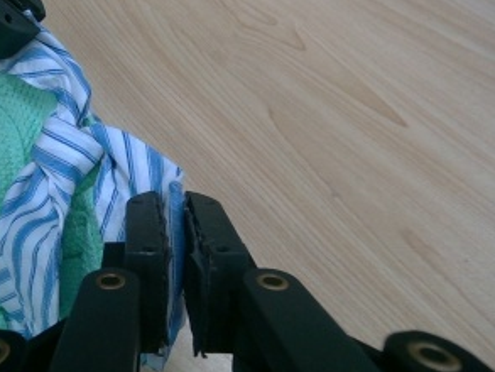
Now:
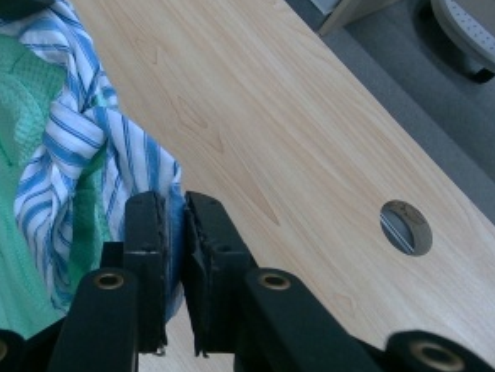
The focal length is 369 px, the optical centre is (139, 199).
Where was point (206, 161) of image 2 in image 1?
[286, 64]
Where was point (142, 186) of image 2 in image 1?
moved
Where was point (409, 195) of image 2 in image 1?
out of view
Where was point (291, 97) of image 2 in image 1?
out of view
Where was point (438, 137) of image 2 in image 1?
out of view
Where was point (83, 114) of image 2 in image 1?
moved
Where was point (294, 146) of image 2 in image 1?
[402, 23]
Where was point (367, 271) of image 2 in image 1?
out of view
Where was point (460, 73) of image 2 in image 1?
out of view
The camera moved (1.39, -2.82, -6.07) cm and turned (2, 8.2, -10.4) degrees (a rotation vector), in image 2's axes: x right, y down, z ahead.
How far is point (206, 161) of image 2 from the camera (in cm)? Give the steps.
Same point in image 1: (286, 64)
Lens distortion: small
With the camera's turn undone = (286, 64) rotated by (-2, -8.2, 10.4) degrees = (246, 107)
Shift in y = 107 - 161 = -54 px
Pixels from centre = 107 - 199 = -92 px
Depth = (focal length × move down - pixels from centre × move ahead) / shift = (369 × (-2.82) - (-92) × (-6.07)) / (-54) = (-1040.58 - 558.44) / (-54) = -1599.02 / (-54) = 29.6 cm
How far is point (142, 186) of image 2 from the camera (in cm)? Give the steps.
Same point in image 1: it moved, so can't triangulate
Depth by eye ≈ 9.2 cm
